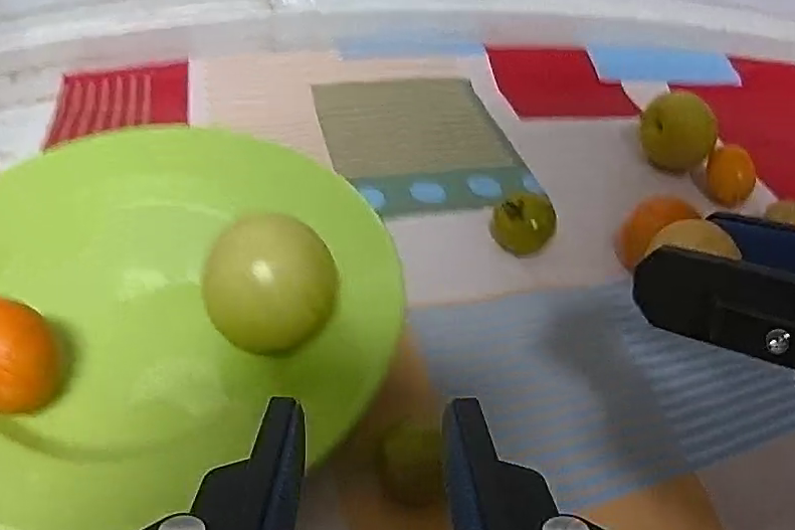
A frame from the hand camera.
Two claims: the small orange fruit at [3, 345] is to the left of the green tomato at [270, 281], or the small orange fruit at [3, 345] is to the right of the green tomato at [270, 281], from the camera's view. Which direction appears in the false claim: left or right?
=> right
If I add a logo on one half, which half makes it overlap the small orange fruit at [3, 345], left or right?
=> left
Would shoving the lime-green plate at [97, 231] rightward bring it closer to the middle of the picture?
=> yes
